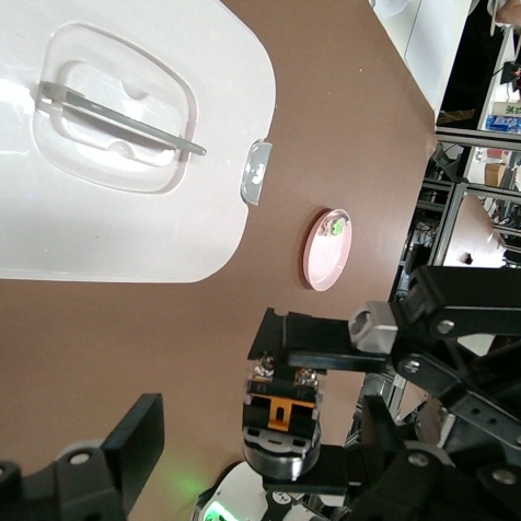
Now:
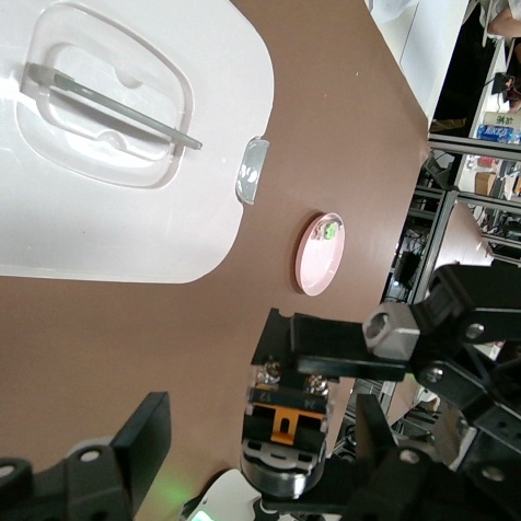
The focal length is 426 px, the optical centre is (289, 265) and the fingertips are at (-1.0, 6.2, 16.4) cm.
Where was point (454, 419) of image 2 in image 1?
[437, 407]
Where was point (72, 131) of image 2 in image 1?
[84, 143]
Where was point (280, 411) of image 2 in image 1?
[275, 401]
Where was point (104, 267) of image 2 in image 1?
[116, 269]
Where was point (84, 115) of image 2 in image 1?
[95, 127]
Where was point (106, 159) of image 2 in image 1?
[116, 167]
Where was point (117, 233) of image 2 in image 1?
[128, 236]
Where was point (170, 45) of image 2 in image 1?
[173, 57]
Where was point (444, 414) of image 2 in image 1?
[429, 402]
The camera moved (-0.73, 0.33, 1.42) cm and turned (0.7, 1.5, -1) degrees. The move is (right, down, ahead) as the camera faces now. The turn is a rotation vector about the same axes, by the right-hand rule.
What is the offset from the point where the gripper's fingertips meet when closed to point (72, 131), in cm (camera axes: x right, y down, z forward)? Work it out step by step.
In image 1: (84, 143)
Lens distortion: small
With the camera's turn undone = (84, 143) rotated by (-0.7, -1.5, 1) degrees = (73, 143)
Disparity in y = 143 - 131 = 12 px
Pixels from centre = 143 - 265 = -122 px
Depth = (focal length * move down - pixels from centre * move ahead) / disparity = (426 * 0.33 - (-122) * 1.42) / 12 = (140.58 - (-173.24)) / 12 = 313.82 / 12 = 26.2 cm
Right of the camera: about -13.5 cm
Down from the camera: about -8.3 cm
Offset = (right, down, depth) - fingertips = (-13.5, -8.3, 26.2) - (-1.0, 6.2, 16.4) = (-12.5, -14.5, 9.8) cm
Is that point where the fingertips would close? no
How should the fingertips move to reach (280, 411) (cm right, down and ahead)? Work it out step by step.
In image 1: (275, 401)
Lens distortion: small
With the camera's turn undone = (275, 401) rotated by (-0.7, -1.5, 1) degrees = (261, 407)
Disparity in x = 261 - 280 = -19 px
Pixels from centre = 261 - 289 = -28 px
Depth = (focal length * move right - pixels from centre * move ahead) / disparity = (426 * (-0.73) - (-28) * 1.42) / (-19) = (-310.98 - (-39.76)) / (-19) = -271.22 / (-19) = 14.3 cm
Right of the camera = (x - centre x) * depth / focal length = (280 - 289) * 14.3 / 426 = -0.3 cm
Down from the camera = (y - centre y) * depth / focal length = (411 - 265) * 14.3 / 426 = 4.9 cm
Offset = (right, down, depth) - fingertips = (-0.3, 4.9, 14.3) - (-1.0, 6.2, 16.4) = (0.7, -1.3, -2.1) cm
Is that point where the fingertips would close? maybe
